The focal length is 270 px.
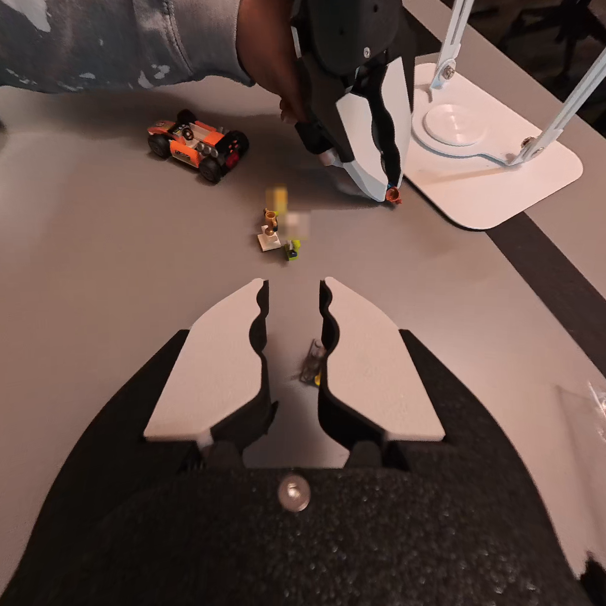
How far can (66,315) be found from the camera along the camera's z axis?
0.668ft

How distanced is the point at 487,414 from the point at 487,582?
0.036 metres

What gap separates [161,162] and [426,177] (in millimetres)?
262

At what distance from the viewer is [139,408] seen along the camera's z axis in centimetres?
6.7

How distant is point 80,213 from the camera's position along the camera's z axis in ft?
0.796

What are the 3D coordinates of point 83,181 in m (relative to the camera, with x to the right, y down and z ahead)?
(-0.214, -0.119, 0.258)

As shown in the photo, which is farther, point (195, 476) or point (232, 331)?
point (232, 331)

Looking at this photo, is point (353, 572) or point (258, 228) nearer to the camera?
point (353, 572)

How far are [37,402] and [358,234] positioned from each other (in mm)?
267

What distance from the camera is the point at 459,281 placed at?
0.226 meters

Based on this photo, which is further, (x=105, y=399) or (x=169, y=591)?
(x=105, y=399)

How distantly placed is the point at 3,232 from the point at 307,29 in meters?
0.294

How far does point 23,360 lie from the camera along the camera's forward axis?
0.189 meters

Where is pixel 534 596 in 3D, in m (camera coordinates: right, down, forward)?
(0.033, 0.041, 0.040)

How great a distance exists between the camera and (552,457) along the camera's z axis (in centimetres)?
17.8

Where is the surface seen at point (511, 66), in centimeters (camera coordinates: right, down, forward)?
(26.4, -30.2, 35.3)

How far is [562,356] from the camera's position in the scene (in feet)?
0.669

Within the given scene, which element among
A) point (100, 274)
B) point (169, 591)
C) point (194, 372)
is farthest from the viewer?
point (100, 274)

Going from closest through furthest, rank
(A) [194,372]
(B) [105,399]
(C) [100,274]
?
(A) [194,372]
(B) [105,399]
(C) [100,274]

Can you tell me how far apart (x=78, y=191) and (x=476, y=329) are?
36.8 centimetres

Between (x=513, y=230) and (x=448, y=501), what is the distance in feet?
0.901

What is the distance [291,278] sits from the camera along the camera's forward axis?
0.223 metres

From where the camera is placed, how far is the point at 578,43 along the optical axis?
1680 mm
